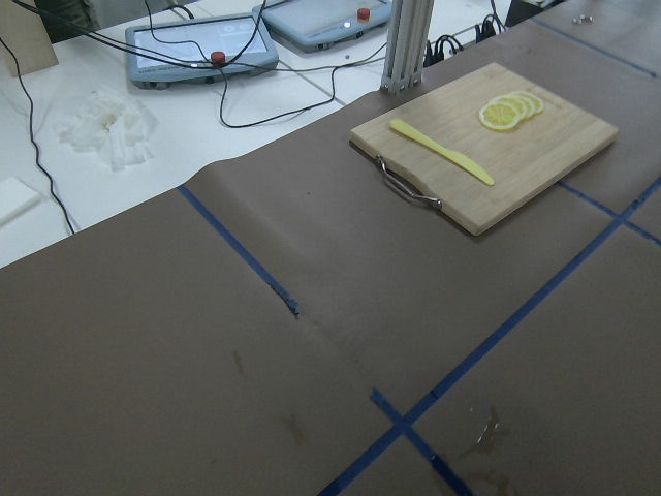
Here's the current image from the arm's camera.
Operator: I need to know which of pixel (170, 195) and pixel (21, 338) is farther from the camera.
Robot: pixel (170, 195)
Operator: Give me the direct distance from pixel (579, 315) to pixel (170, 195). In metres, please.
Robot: 0.496 m
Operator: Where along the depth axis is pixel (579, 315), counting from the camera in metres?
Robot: 0.512 m
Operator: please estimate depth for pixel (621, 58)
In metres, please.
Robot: 0.894 m
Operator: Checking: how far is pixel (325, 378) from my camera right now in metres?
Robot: 0.454 m
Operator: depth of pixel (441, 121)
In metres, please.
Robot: 0.704 m
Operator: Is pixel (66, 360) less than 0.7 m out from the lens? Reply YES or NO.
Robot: YES
